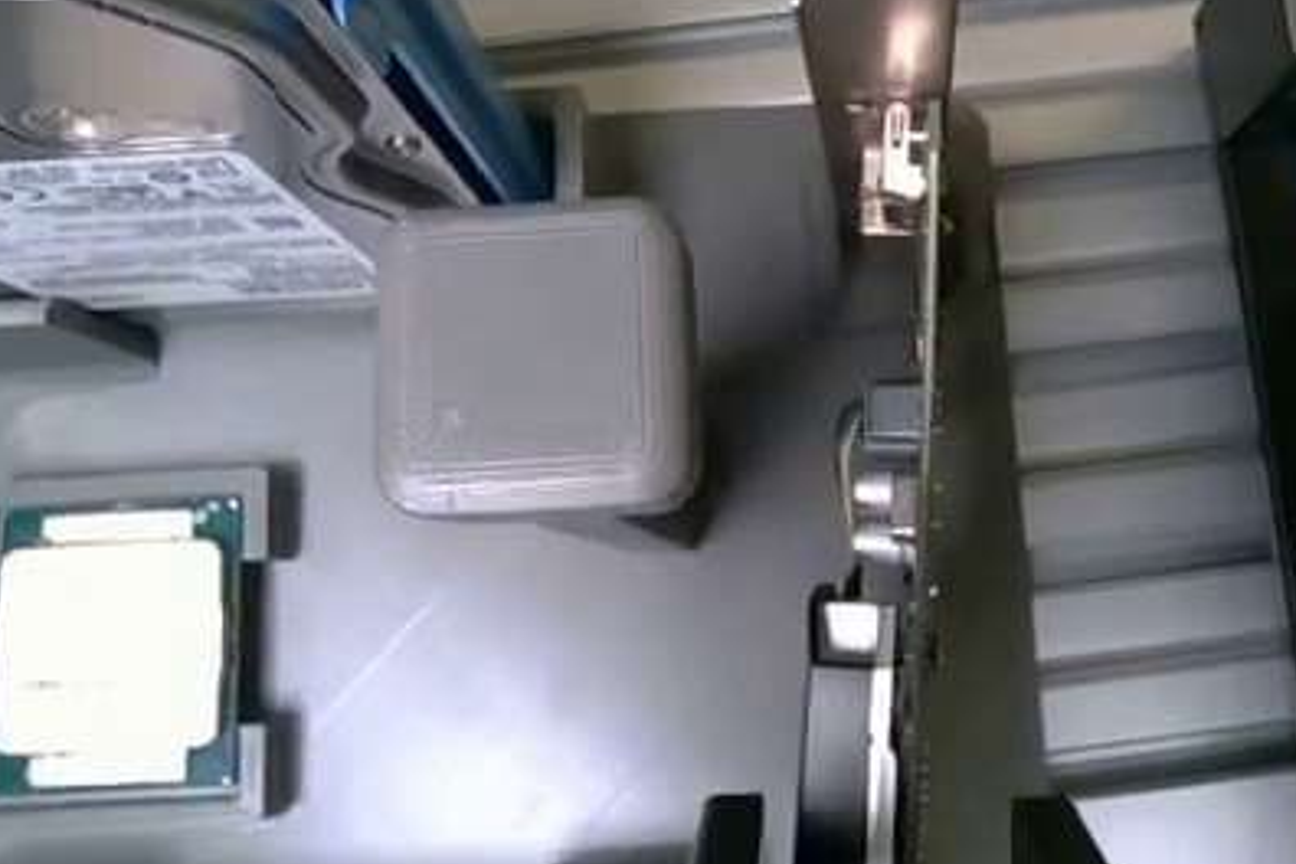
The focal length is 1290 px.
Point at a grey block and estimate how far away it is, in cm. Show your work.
Position in the image: (535, 361)
Edge pixels: (378, 366), (695, 355)
Apparent size = √((695 - 378)² + (366 - 355)²) = 317 px
True size ≈ 2.8 cm
Depth = focal length × true size / apparent size = 1290 × 2.8 / 317 = 11.4 cm
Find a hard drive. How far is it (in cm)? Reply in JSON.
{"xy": [80, 112], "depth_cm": 14.7}
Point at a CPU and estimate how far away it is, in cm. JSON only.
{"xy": [112, 652], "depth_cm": 23.3}
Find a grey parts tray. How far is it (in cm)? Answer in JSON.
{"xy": [571, 796], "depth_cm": 24.1}
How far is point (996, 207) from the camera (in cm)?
26.9
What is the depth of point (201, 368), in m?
0.254
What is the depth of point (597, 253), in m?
0.115
